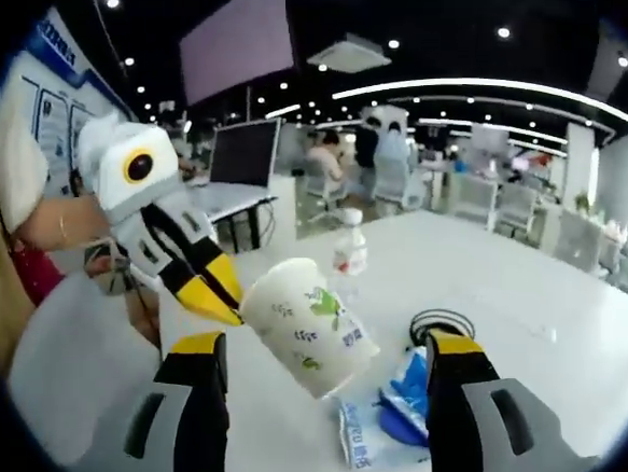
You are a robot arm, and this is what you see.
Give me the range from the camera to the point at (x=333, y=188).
about 108.4 inches
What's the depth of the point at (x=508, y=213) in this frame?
about 79.8 inches
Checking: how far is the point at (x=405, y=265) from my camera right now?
about 22.2 inches
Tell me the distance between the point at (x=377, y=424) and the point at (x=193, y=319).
about 13.8 inches
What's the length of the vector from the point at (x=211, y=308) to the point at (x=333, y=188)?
about 106.6 inches
